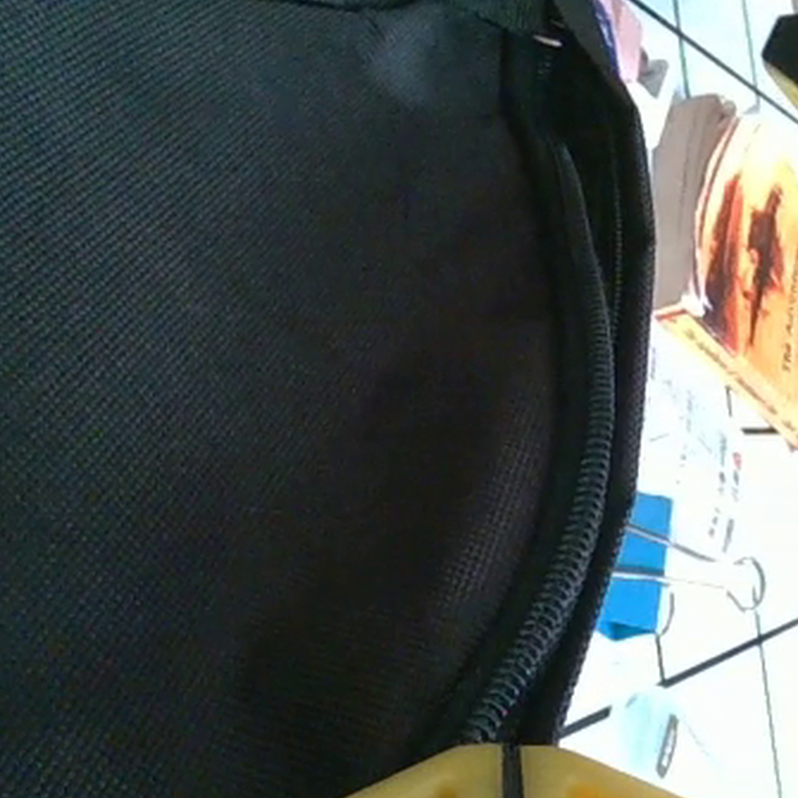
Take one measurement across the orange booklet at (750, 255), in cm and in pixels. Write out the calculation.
Actual span ≈ 13.0 cm
Edges: (750, 117), (750, 399)
Span in pixels = 399 - 117 = 282 px
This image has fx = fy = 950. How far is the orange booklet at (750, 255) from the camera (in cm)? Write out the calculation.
Distance = focal length * actual span / span in pixels = 950 * 13.0 / 282 = 43.8 cm
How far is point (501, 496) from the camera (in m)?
0.165
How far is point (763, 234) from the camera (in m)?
0.451
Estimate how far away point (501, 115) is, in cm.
21.7
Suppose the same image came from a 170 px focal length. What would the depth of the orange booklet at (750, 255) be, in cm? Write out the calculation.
Distance = focal length * actual span / span in pixels = 170 * 13.0 / 282 = 7.8 cm
